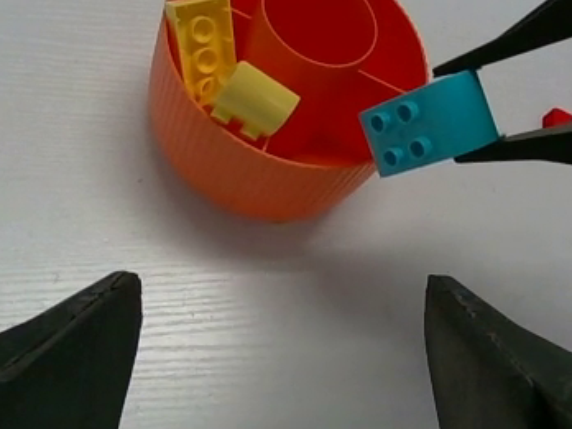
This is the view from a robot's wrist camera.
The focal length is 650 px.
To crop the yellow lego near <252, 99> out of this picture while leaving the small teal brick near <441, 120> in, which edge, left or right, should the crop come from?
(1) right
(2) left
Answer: 2
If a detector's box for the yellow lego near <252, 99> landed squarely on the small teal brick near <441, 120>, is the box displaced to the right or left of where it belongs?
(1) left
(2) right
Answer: 2
